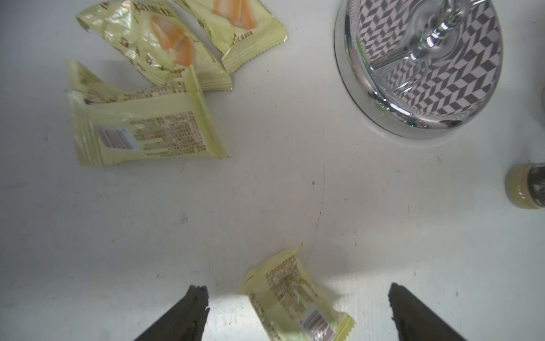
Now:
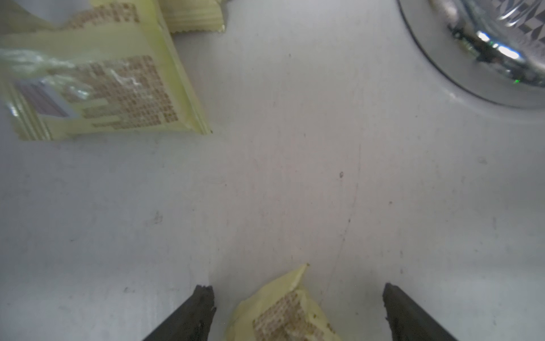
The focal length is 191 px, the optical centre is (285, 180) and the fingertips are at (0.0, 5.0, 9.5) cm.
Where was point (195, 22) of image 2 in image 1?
[214, 86]
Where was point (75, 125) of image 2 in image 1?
[133, 154]
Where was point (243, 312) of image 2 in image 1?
[256, 272]
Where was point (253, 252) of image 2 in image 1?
[256, 239]
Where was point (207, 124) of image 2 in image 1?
[224, 152]
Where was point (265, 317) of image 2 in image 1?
[274, 271]
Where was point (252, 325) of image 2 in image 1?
[265, 276]
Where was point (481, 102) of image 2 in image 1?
[394, 135]
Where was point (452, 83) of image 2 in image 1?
[376, 124]
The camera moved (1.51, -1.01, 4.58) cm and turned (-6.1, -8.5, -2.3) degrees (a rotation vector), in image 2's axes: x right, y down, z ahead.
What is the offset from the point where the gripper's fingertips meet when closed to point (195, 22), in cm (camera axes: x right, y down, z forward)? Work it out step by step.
Same point in image 1: (214, 86)
Lens distortion: small
With the camera's turn undone = (214, 86) rotated by (6.1, 8.5, 2.3) degrees = (246, 62)
Shift in x = 246 - 195 = 51 px
Pixels from centre = 246 - 285 = -39 px
Depth = (focal length * move right - pixels from centre * move ahead) / shift = (191 * 1.51 - (-39) * 4.58) / 51 = (288.41 - (-178.62)) / 51 = 467.03 / 51 = 9.2 cm
Right of the camera ~ -4.4 cm
Down from the camera ~ -7.1 cm
From the fingertips = (right, down, depth) - fingertips = (-4.4, -7.1, 9.2) - (0.0, 5.0, 9.5) = (-4.4, -12.1, -0.3) cm
Would the fingertips close on that exact spot? no
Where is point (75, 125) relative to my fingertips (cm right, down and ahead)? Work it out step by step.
Same point in image 1: (133, 154)
Lens distortion: small
With the camera's turn undone = (133, 154) rotated by (6.1, 8.5, 2.3) degrees = (174, 131)
Shift in x = 174 - 75 = 99 px
Pixels from centre = 174 - 285 = -111 px
Depth = (focal length * move right - pixels from centre * move ahead) / shift = (191 * 1.51 - (-111) * 4.58) / 99 = (288.41 - (-508.38)) / 99 = 796.79 / 99 = 8.0 cm
Right of the camera = (x - centre x) * depth / focal length = (75 - 285) * 8.0 / 191 = -8.8 cm
Down from the camera = (y - centre y) * depth / focal length = (125 - 180) * 8.0 / 191 = -2.3 cm
From the fingertips = (right, down, depth) - fingertips = (-8.8, -2.3, 8.0) - (0.0, 5.0, 9.5) = (-8.8, -7.3, -1.5) cm
Would the fingertips close on that exact spot? no
